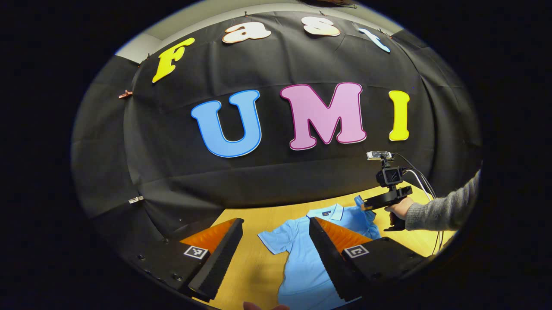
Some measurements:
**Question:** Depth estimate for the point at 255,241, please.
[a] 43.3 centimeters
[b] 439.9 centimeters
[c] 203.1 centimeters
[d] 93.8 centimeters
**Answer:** [a]

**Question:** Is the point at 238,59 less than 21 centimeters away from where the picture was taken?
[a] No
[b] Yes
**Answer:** [a]

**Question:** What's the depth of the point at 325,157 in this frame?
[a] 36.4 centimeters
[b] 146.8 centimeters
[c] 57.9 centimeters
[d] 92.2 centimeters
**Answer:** [c]

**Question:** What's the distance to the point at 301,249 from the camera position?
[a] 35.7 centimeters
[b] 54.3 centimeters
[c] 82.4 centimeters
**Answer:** [a]

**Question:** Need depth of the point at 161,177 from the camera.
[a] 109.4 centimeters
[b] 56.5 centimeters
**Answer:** [b]

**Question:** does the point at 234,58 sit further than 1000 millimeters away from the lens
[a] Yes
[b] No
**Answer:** [b]

